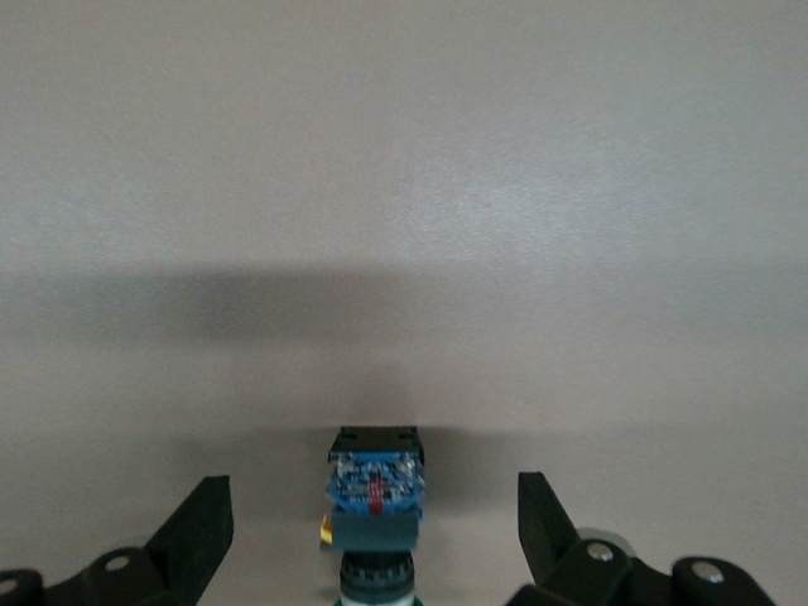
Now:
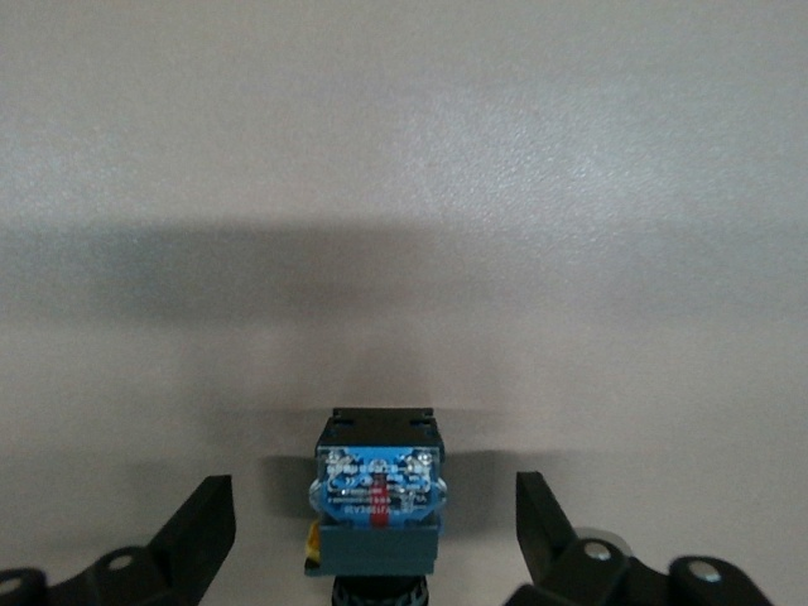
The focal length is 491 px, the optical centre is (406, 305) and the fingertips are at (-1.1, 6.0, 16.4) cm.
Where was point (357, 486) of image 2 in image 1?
[359, 482]
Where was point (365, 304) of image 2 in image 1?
[365, 340]
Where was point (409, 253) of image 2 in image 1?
[405, 296]
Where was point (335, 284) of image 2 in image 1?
[339, 323]
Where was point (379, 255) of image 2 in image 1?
[379, 299]
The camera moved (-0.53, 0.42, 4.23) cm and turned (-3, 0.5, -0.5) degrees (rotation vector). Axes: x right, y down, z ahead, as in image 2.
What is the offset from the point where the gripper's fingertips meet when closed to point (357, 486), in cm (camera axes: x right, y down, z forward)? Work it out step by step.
Match in image 1: (359, 482)
Lens distortion: small
Without the rotation = (359, 482) rotated by (3, -0.5, 0.5) degrees = (354, 453)
Parallax in y = 453 - 486 = -33 px
Pixels from centre = 453 - 305 = 148 px
Depth = (focal length * move down - pixels from centre * move ahead) / parallax = (491 * 0.42 - 148 * 4.23) / (-33) = (206.22 - 626.04) / (-33) = -419.82 / (-33) = 12.7 cm
Right of the camera = (x - centre x) * depth / focal length = (357 - 406) * 12.7 / 491 = -1.3 cm
Down from the camera = (y - centre y) * depth / focal length = (486 - 305) * 12.7 / 491 = 4.7 cm
From the fingertips = (right, down, depth) - fingertips = (-1.3, 4.7, 12.7) - (-1.1, 6.0, 16.4) = (-0.2, -1.3, -3.7) cm
Is that point where the fingertips would close? maybe
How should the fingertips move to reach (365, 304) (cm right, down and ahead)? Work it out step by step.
Match in image 1: (365, 340)
Lens distortion: small, but the parallax is too slight for a reliable depth
Depth: about 14.8 cm
Right of the camera = (x - centre x) * depth / focal length = (365 - 406) * 14.8 / 491 = -1.2 cm
Down from the camera = (y - centre y) * depth / focal length = (304 - 305) * 14.8 / 491 = 0.0 cm
From the fingertips = (right, down, depth) - fingertips = (-1.2, 0.0, 14.8) - (-1.1, 6.0, 16.4) = (-0.1, -6.0, -1.6) cm
Is that point where the fingertips would close? no
